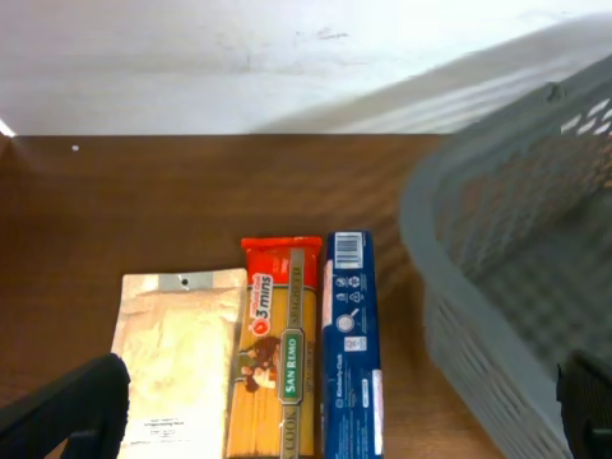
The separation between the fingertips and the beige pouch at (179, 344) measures 43.7cm.
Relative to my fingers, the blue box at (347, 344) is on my left.
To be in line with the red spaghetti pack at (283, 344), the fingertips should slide 8.4cm to the left.
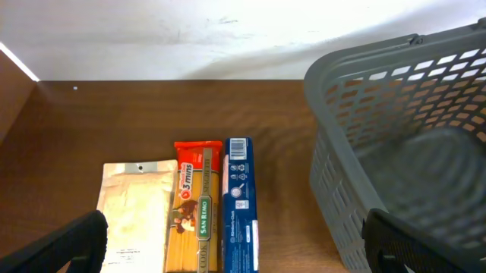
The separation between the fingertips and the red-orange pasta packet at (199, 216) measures 37.7cm.
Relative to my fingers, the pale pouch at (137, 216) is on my left.
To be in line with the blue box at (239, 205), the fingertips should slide 0.8cm to the left.
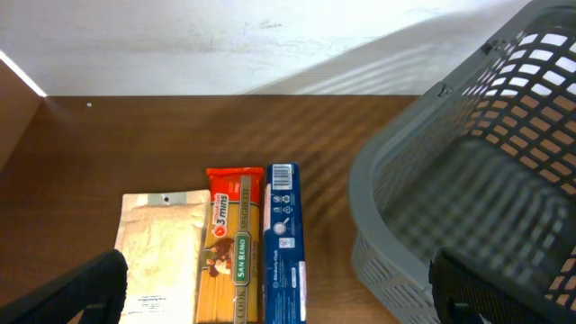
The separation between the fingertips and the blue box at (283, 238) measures 33.2cm.
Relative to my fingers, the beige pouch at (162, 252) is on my left.
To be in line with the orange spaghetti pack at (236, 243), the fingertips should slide 8.4cm to the left.
